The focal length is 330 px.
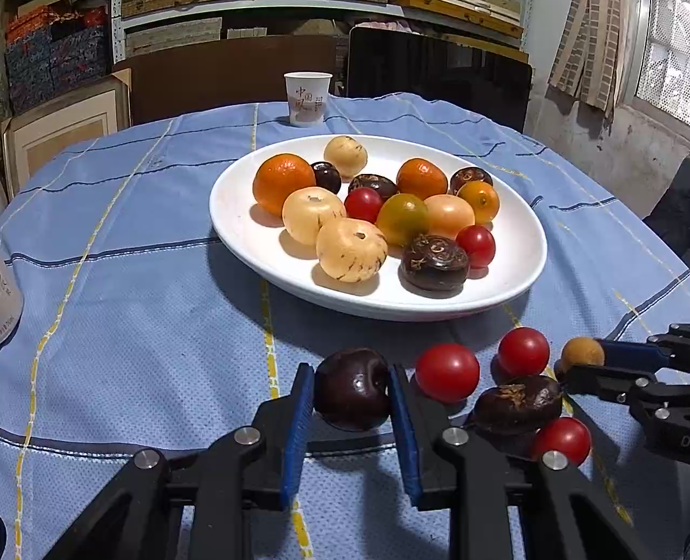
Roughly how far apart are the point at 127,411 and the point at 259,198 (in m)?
0.165

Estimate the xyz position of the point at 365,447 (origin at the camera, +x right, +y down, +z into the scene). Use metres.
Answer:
(0.009, 0.074, 0.134)

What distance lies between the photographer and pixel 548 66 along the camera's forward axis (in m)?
1.209

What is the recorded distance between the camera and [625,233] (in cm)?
31.7

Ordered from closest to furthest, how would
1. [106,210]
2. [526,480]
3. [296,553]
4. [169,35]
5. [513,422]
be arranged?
[526,480], [296,553], [513,422], [106,210], [169,35]

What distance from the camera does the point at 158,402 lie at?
0.457 feet

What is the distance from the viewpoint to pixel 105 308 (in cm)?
17.9

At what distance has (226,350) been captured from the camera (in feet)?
0.549

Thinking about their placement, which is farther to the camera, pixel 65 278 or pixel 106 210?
pixel 106 210

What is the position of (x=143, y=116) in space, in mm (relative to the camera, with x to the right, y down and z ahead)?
(-775, -635, 995)

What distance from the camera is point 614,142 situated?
1.043 m

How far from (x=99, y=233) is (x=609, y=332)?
43.2 centimetres

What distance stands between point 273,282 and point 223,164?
0.253m

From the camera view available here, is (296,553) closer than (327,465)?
Yes

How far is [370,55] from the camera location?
1.089 metres

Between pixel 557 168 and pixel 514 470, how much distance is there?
52.8cm

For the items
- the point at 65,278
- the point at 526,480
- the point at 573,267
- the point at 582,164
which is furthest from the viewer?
the point at 582,164

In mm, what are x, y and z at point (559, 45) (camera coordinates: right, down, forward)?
(1049, -1176, 1067)

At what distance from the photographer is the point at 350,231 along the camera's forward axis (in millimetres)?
185

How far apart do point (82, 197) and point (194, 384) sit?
1.009 ft

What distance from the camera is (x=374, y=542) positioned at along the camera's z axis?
0.101 metres

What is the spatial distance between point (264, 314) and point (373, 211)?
10.5cm

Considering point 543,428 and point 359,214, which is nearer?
point 543,428
